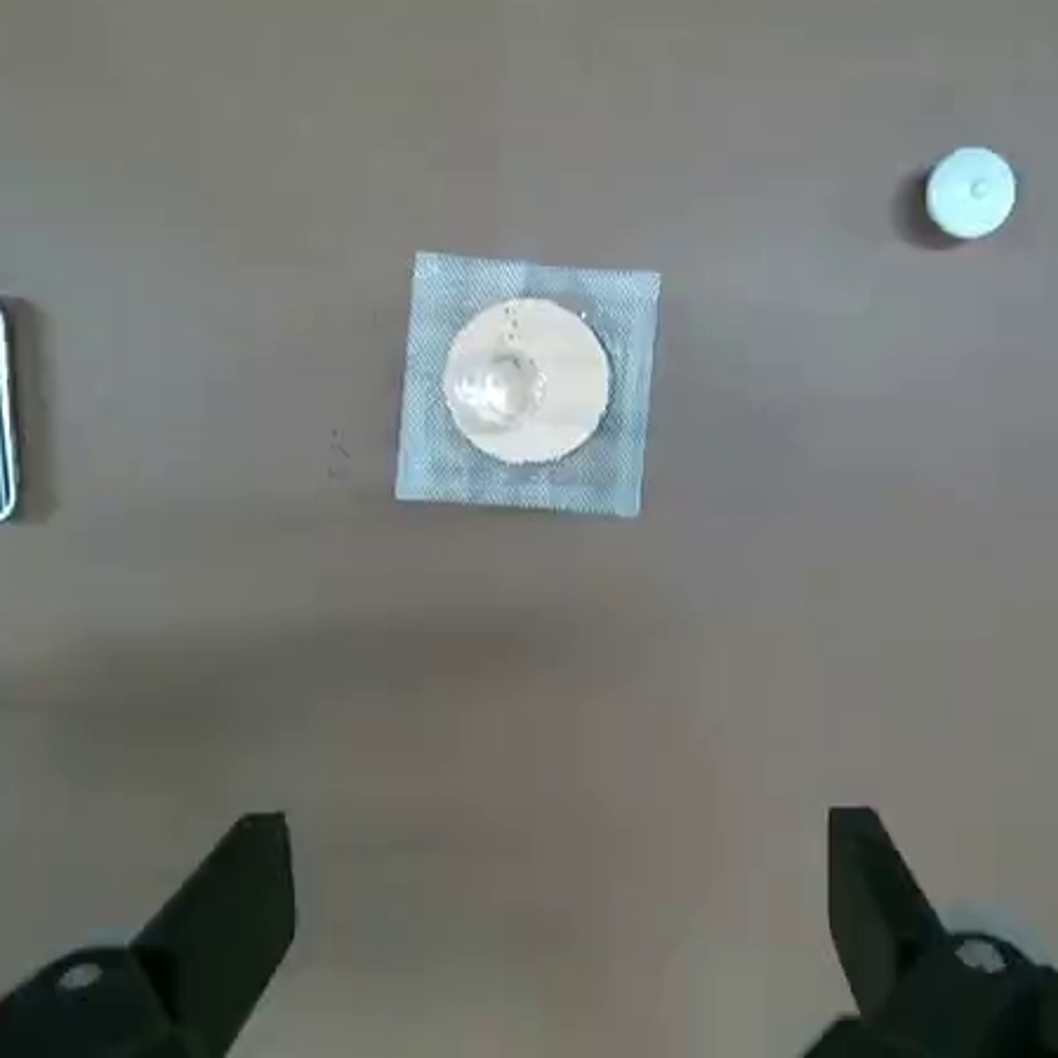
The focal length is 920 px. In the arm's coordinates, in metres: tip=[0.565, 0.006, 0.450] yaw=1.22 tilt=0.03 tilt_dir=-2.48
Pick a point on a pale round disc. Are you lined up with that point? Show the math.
Pale round disc: at (529, 368)
Spot straight below the gripper: (626, 513)
Gap right in the image: about -0.045 m
Gap up in the image: about 0.088 m
Image right, in the arm's axes = (cos(yaw), sin(yaw)) = (cos(1.22), sin(1.22)) = (0.344, 0.939)
Image up, in the arm's axes = (-sin(yaw), cos(yaw)) = (-0.939, 0.344)
Move = gap right * image right + gap up * image up = -0.045 * (0.344, 0.939) + 0.088 * (-0.939, 0.344) = (-0.098, -0.012) m
New position = tip + move = (0.565, 0.006) + (-0.098, -0.012) = (0.467, -0.006) m
Distance to move = sqrt((-0.098)^2 + (-0.012)^2) = 0.099 m
Lined up (within 0.02 m)? 0.099 >= 0.02, so no
